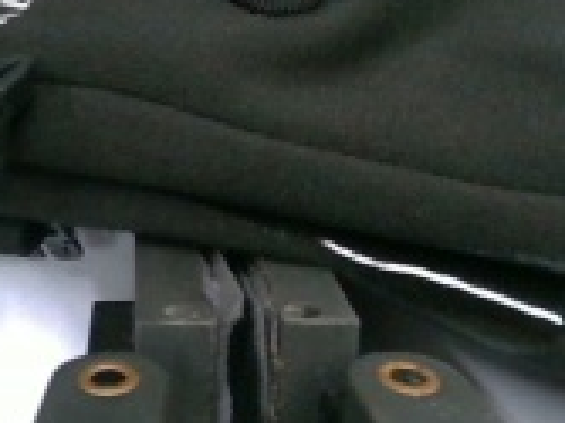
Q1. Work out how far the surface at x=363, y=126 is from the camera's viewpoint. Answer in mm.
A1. About 93 millimetres

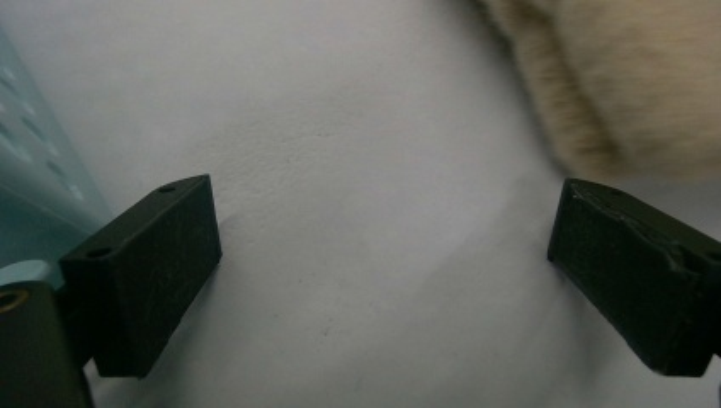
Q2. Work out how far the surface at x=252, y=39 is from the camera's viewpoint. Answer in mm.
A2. About 131 millimetres

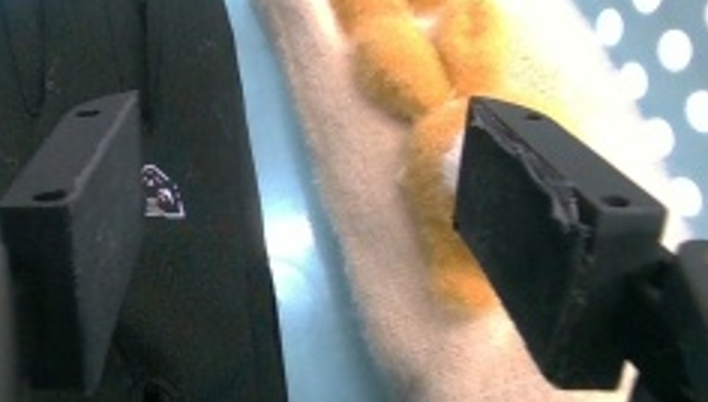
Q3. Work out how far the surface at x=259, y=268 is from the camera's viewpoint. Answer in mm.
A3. About 161 millimetres

